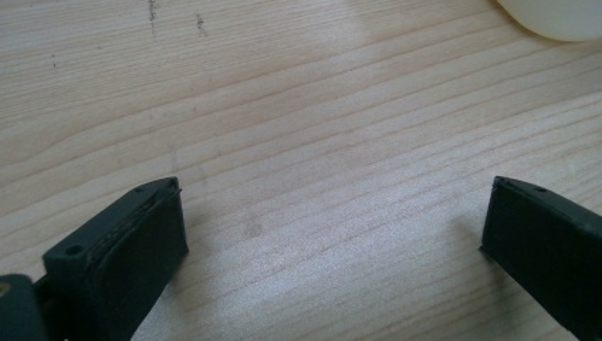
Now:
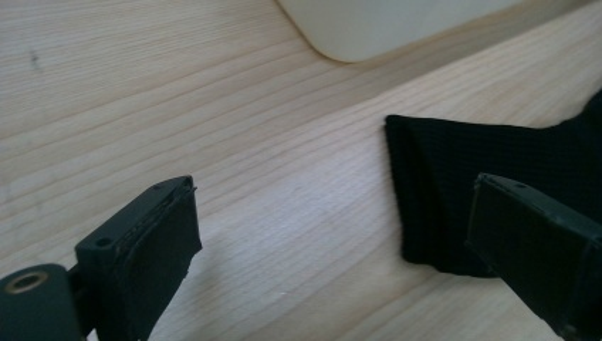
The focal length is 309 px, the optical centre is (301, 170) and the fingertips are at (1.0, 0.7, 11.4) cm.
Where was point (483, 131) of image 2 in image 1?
out of view
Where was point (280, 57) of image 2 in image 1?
[470, 32]
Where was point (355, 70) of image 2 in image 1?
[575, 52]
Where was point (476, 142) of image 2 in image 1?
out of view
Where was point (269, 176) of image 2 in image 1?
[473, 178]
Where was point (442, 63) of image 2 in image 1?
out of view
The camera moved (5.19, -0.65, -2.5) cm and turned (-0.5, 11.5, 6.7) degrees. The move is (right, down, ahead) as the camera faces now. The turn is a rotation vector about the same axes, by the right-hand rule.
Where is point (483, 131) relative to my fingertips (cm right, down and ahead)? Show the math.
In image 1: out of view, so can't triangulate
Estimated depth ≈ 15.8 cm
Right of the camera = (x - centre x) · depth / focal length = (483 - 301) · 15.8 / 309 = 9.3 cm
Down from the camera = (y - centre y) · depth / focal length = (131 - 170) · 15.8 / 309 = -2.0 cm
From the fingertips = (right, down, depth) - fingertips = (9.3, -2.0, 15.8) - (1.0, 0.7, 11.4) = (8.3, -2.7, 4.4) cm
Between the fingers? no
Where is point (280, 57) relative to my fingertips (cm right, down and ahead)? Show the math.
In image 1: (470, 32)
Lens distortion: small
Corrected for the turn = (470, 32) rotated by (0.5, -11.5, -6.7) degrees = (382, 26)
Disparity in x = 382 - 280 = 102 px
Pixels from centre = 382 - 301 = 81 px
Depth = (focal length · move right - pixels from centre · move ahead) / disparity = (309 · 5.19 - 81 · (-2.5)) / 102 = (1603.71 - (-202.5)) / 102 = 1806.21 / 102 = 17.7 cm
Right of the camera = (x - centre x) · depth / focal length = (280 - 301) · 17.7 / 309 = -1.2 cm
Down from the camera = (y - centre y) · depth / focal length = (57 - 170) · 17.7 / 309 = -6.5 cm
From the fingertips = (right, down, depth) - fingertips = (-1.2, -6.5, 17.7) - (1.0, 0.7, 11.4) = (-2.2, -7.2, 6.3) cm
Between the fingers? no
